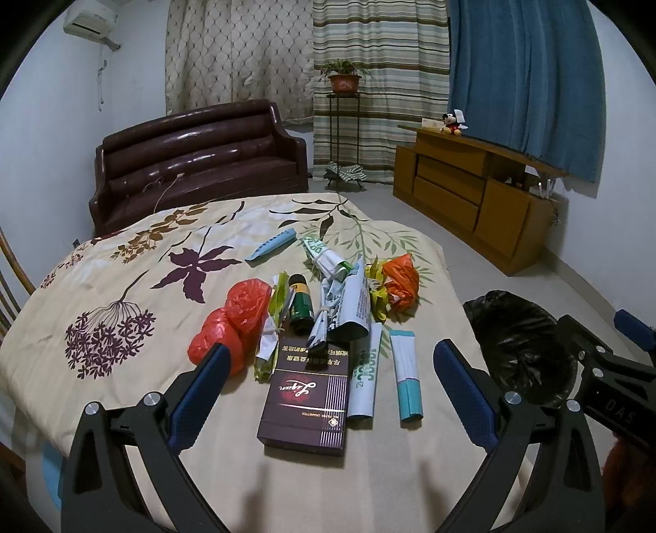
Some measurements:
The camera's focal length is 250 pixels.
Compute the depth of the surface at <201, 107> in camera coordinates.
Answer: 6 ft
Please report the distance between the lens and the surface at <228, 169>.
Answer: 6 ft
Determine whether the surface at <153, 134> is positioned farther from the camera than the surface at <477, 265>. Yes or no?
Answer: yes
between the surface at <129, 316> and the surface at <396, 111> which is further from camera
Answer: the surface at <396, 111>
What is the depth value of the surface at <259, 104>?
Answer: 7 ft
Calculate the distance from the surface at <201, 107> to the surface at <396, 111>.
Answer: 6 ft
